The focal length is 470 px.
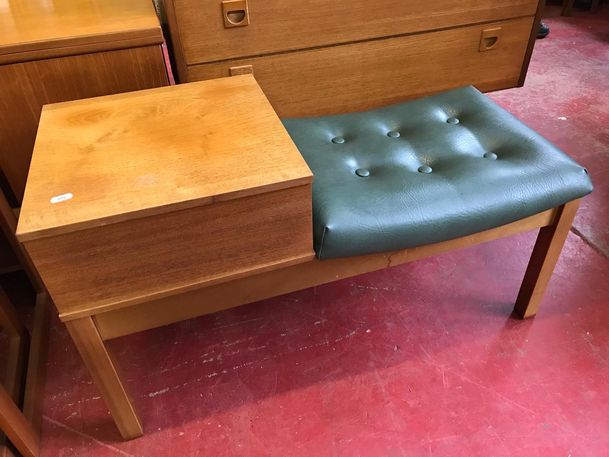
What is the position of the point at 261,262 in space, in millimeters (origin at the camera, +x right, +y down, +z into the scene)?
(-75, 58, 820)

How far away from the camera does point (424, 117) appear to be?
1151 millimetres

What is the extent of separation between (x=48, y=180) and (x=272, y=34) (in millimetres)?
625

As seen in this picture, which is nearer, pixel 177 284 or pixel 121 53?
pixel 177 284

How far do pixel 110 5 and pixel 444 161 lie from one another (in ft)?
2.76

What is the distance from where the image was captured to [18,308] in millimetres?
1313

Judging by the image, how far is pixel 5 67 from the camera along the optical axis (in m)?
0.91

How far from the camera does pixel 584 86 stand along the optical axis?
92.9 inches

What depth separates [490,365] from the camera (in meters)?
1.11

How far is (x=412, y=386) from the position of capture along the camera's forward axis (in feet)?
3.51

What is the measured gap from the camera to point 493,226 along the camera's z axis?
0.93 metres

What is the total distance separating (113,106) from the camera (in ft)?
3.03

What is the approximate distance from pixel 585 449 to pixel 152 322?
0.88m

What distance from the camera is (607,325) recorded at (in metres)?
1.19

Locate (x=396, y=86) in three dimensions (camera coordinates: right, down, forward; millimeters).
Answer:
(258, -399, 1333)

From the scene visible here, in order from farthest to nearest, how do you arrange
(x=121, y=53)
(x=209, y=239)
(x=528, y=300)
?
1. (x=528, y=300)
2. (x=121, y=53)
3. (x=209, y=239)

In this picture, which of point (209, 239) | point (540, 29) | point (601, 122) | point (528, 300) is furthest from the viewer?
point (540, 29)

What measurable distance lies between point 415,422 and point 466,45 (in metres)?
1.01

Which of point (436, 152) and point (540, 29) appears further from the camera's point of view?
point (540, 29)

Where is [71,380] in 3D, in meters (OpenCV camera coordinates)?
(-0.55, 0.36, 1.11)

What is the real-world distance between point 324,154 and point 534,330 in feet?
2.27

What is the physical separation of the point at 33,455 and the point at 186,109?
2.46 feet

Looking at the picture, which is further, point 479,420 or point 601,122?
point 601,122
